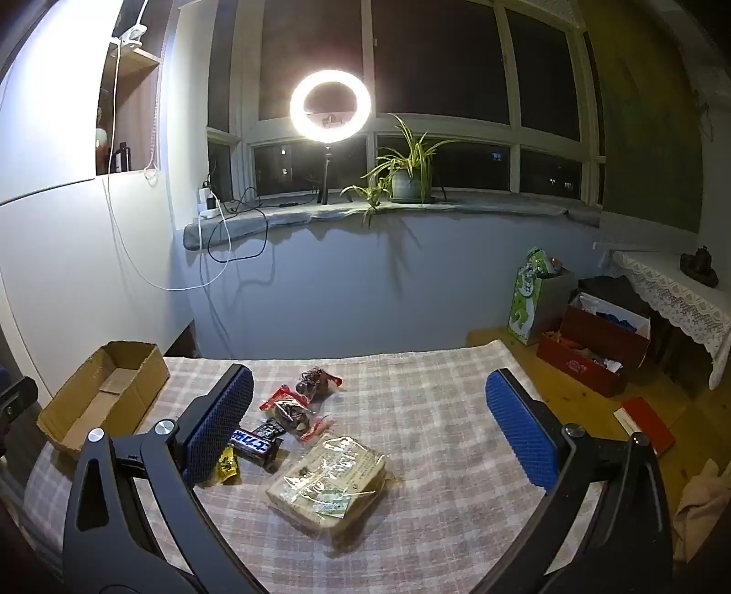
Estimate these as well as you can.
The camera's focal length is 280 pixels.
**Question:** Please estimate how far the spot at (486, 264) lies from the spot at (170, 186). (Unit: metres) Roughly is fine. Tell me briefly.
**Answer:** The distance is about 1.06 m.

**Question:** Please estimate how far the spot at (603, 293) lies from the spot at (418, 415). (Unit: metres) Roughly is fine. Tell me briefly.
**Answer:** The distance is about 0.88 m.

**Question:** Please estimate how far the spot at (270, 56) lies from the spot at (315, 252). (Unit: metres) Roughly is fine. Tell me briefly.
**Answer:** The distance is about 1.33 m.

**Question:** Depth comparison between the spot at (270, 56) and the spot at (486, 264): which is farther? Tell me briefly.
**Answer:** The spot at (270, 56) is the farther one.

